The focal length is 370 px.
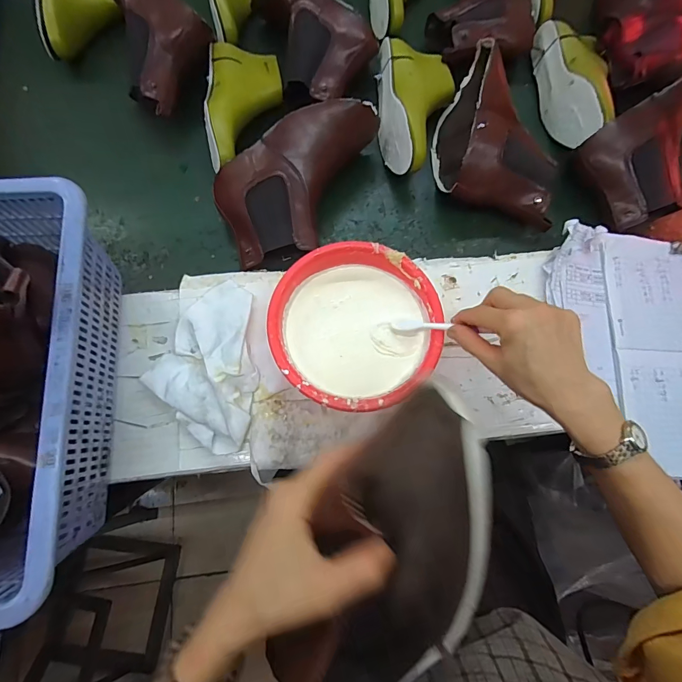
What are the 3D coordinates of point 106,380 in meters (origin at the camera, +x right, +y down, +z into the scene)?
(-0.264, 0.045, 0.422)

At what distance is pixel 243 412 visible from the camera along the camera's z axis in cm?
44.9

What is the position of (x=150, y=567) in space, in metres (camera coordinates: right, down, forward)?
(-0.542, 0.643, 1.064)

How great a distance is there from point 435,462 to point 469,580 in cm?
8.0

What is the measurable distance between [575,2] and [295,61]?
1.955 ft

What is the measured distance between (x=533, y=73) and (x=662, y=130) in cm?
24.7

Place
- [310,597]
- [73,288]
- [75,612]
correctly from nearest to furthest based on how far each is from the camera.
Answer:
[310,597], [73,288], [75,612]

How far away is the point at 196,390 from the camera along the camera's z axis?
1.460 ft

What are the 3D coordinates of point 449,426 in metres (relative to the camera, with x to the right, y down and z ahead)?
(0.086, 0.068, 0.297)

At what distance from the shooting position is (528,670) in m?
0.223

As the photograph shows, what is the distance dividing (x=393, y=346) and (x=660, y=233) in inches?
19.15

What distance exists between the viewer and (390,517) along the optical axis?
0.289 metres

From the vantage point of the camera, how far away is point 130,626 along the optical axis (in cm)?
101.1

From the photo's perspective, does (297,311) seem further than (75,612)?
No

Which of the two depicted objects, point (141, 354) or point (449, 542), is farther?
point (141, 354)

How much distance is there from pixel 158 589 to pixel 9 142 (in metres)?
1.102

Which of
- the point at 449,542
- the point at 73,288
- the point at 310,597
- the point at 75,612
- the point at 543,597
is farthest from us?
the point at 75,612

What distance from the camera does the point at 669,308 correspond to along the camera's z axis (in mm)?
499

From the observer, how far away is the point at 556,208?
0.585 meters

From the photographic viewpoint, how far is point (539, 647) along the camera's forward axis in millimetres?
243

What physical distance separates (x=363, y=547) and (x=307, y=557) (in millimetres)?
39

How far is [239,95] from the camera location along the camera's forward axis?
1.818 ft

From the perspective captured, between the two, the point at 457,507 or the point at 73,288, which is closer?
the point at 457,507
